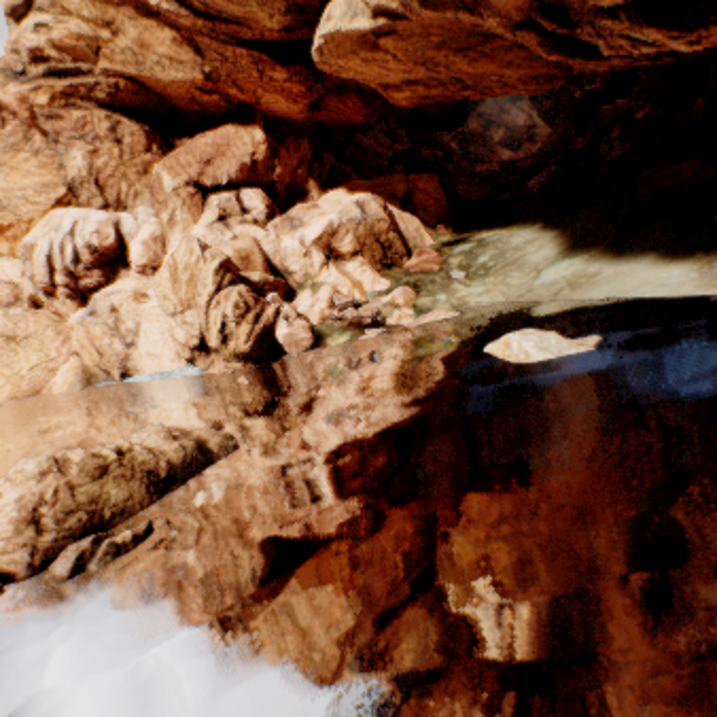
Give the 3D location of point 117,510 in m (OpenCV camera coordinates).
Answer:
(-7.30, 4.56, 20.25)

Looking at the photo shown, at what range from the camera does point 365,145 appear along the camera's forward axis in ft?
198

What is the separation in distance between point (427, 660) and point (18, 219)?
5989 centimetres

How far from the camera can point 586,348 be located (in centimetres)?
2589

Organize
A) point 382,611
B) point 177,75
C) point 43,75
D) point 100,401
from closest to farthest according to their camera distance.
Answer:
1. point 382,611
2. point 100,401
3. point 177,75
4. point 43,75

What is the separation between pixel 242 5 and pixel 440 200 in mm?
22335

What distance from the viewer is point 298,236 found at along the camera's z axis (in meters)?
47.4

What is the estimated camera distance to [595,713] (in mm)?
9300

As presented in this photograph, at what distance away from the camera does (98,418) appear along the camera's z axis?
120ft

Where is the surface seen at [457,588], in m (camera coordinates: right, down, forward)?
(1.78, 4.24, 12.82)

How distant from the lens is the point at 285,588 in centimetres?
1431

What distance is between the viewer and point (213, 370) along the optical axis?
41.2 meters

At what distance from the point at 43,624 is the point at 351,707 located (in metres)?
8.50

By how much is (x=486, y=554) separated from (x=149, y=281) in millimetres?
39782

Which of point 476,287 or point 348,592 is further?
point 476,287

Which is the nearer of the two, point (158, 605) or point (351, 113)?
point (158, 605)

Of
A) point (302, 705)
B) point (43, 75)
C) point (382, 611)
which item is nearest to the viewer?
point (302, 705)

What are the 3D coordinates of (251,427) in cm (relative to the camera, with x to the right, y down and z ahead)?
(-437, 275, 2713)

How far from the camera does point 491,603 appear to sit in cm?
1215

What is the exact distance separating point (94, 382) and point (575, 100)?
153 feet

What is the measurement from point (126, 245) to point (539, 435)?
44.3 metres

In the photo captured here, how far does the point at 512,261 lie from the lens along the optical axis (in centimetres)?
4405

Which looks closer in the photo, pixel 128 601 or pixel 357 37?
pixel 128 601
